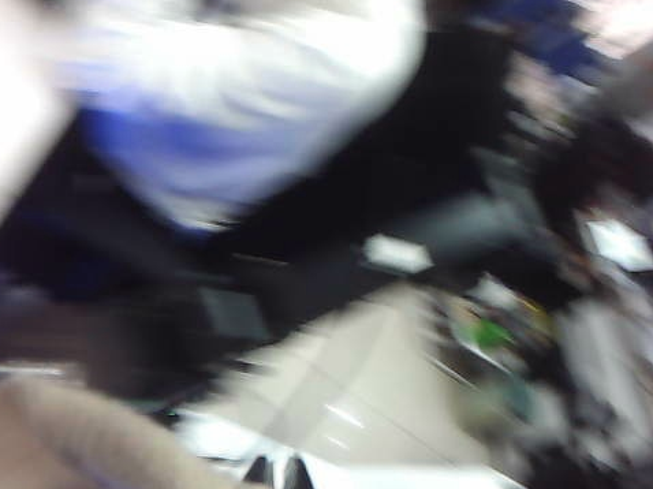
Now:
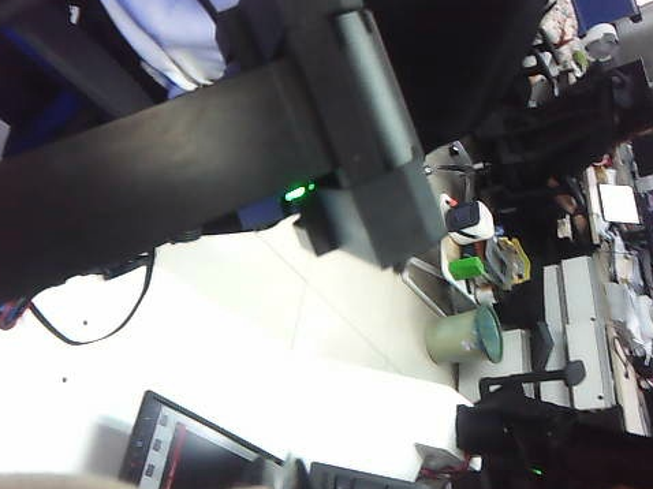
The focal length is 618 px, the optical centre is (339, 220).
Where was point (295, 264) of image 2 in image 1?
[318, 364]
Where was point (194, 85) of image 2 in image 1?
[203, 222]
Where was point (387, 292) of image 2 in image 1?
[412, 374]
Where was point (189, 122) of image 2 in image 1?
moved
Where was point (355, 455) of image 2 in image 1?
out of view
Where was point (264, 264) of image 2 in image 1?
[288, 370]
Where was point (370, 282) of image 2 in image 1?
[394, 366]
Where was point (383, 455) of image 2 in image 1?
out of view
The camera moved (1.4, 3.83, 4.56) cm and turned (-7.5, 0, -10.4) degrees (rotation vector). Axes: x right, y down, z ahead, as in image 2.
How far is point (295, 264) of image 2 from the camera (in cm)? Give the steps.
In image 1: (318, 364)
Lens distortion: small
Corrected for the turn = (318, 364) rotated by (7.5, 0, 10.4) degrees = (301, 275)
Parallax in y = 275 - 264 = 11 px
Pixels from centre = 275 - 220 = 55 px
Depth = (focal length × move down - pixels from centre × move ahead) / parallax = (618 × 3.83 - 55 × 4.56) / 11 = (2366.94 - 250.8) / 11 = 2116.14 / 11 = 192.4 cm
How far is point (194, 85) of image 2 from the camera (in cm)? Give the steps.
In image 1: (203, 222)
Lens distortion: small
Corrected for the turn = (203, 222) rotated by (7.5, 0, 10.4) degrees = (211, 116)
Parallax in y = 116 - 85 = 31 px
Pixels from centre = 116 - 220 = -104 px
Depth = (focal length × move down - pixels from centre × move ahead) / parallax = (618 × 3.83 - (-104) × 4.56) / 31 = (2366.94 - (-474.24)) / 31 = 2841.18 / 31 = 91.7 cm
